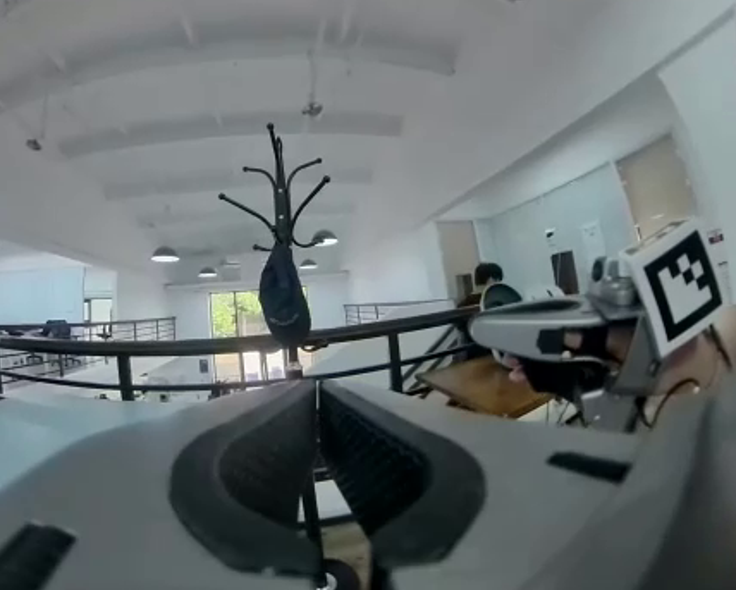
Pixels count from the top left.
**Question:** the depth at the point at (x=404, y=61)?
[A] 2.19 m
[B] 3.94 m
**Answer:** [A]

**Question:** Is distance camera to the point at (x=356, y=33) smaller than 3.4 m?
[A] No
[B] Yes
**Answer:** [B]

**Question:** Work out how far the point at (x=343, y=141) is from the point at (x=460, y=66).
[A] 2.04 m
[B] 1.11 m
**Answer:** [A]

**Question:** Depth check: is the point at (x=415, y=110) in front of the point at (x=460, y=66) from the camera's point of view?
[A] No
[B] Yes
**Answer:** [A]

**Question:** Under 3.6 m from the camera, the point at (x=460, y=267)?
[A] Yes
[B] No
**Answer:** [B]

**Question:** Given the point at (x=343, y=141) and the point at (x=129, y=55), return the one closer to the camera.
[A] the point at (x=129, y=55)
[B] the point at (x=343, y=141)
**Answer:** [A]

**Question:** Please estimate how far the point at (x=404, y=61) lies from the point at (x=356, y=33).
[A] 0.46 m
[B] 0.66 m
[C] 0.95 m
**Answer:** [B]

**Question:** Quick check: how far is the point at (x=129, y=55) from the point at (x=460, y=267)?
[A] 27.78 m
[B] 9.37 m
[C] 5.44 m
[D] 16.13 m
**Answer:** [C]

